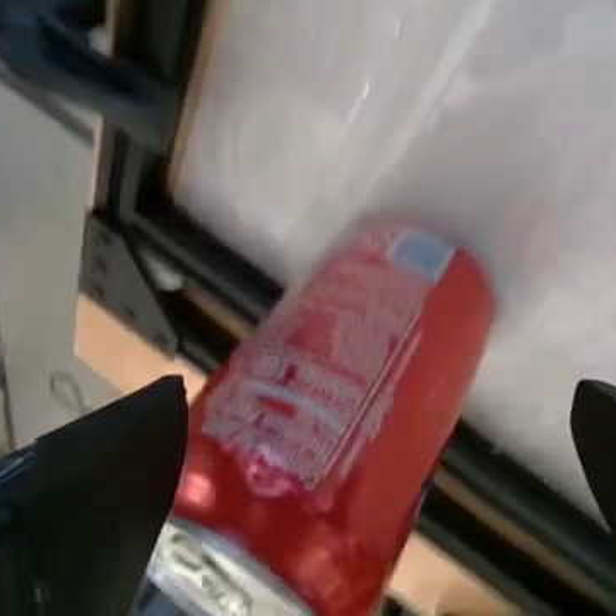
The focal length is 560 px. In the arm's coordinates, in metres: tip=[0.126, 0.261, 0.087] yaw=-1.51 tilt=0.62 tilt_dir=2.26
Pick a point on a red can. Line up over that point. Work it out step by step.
Red can: at (324, 413)
Spot straight below the gripper: (500, 206)
Error right in the image ≈ -0.014 m
Error up in the image ≈ -0.018 m
Image right, in the arm's axes = (cos(yaw), sin(yaw)) = (cos(-1.51), sin(-1.51)) = (0.061, -0.998)
Image up, in the arm's axes = (-sin(yaw), cos(yaw)) = (0.998, 0.061)
Move = error right * image right + error up * image up = -0.014 * (0.061, -0.998) + (-0.018) * (0.998, 0.061) = (-0.019, 0.013) m
Goal = tip + move = (0.126, 0.261) + (-0.019, 0.013) = (0.107, 0.274) m
Distance to move = sqrt((-0.019)^2 + 0.013^2) = 0.023 m
Lined up before moving (within 0.02 m)? 0.023 >= 0.02, so no
